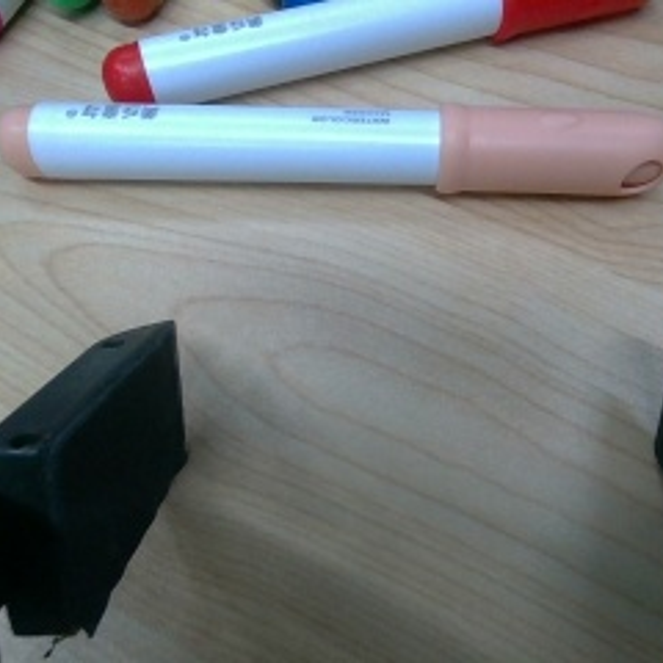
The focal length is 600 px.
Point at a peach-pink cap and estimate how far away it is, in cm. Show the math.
Pixel: (515, 150)
Endpoints: (558, 191), (560, 111)
Size in the image = √((560 - 558)² + (191 - 111)²) = 80 px
Real size ≈ 1.5 cm
Distance = focal length × real size / size in the image = 600 × 1.5 / 80 = 11.2 cm
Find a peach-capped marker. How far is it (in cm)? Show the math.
Pixel: (457, 147)
Endpoints: (338, 181), (340, 109)
Size in the image = √((340 - 338)² + (181 - 109)²) = 72 px
Real size ≈ 1.4 cm
Distance = focal length × real size / size in the image = 600 × 1.4 / 72 = 11.7 cm
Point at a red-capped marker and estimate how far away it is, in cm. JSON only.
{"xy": [205, 62], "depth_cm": 12.8}
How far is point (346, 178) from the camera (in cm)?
12.0
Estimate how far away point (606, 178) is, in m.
0.12
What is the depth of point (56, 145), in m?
0.12
